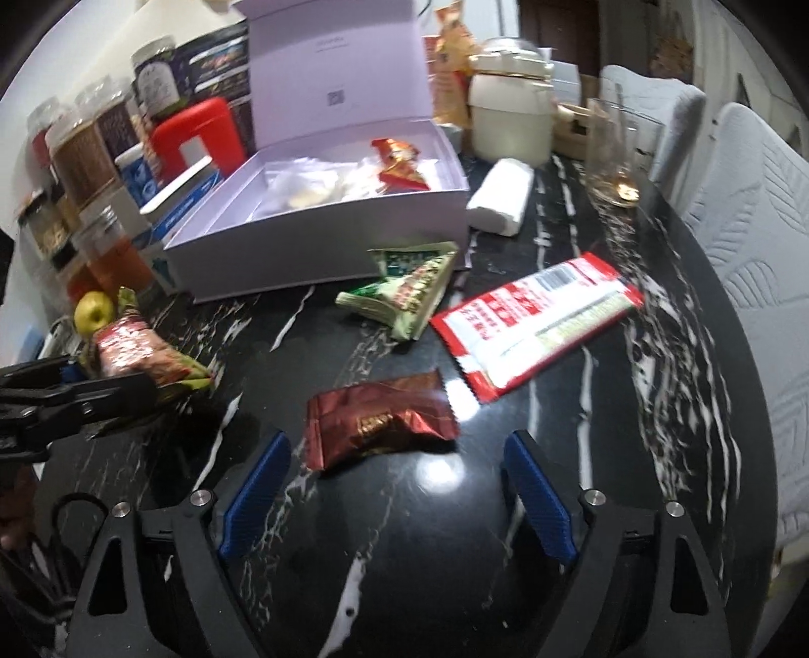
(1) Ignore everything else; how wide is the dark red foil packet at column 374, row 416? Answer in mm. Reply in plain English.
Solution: A grasp on the dark red foil packet at column 374, row 416 requires a jaw opening of about 34 mm.
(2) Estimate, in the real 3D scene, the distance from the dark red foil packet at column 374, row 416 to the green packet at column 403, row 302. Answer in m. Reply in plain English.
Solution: A string stretched from the dark red foil packet at column 374, row 416 to the green packet at column 403, row 302 would measure 0.063 m.
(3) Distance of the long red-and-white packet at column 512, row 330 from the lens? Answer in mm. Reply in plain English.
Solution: Seen from the camera, the long red-and-white packet at column 512, row 330 lies at a depth of 156 mm.
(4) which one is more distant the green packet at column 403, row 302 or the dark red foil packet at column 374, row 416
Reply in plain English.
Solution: Of the green packet at column 403, row 302 and the dark red foil packet at column 374, row 416, the one farther from the camera is the green packet.
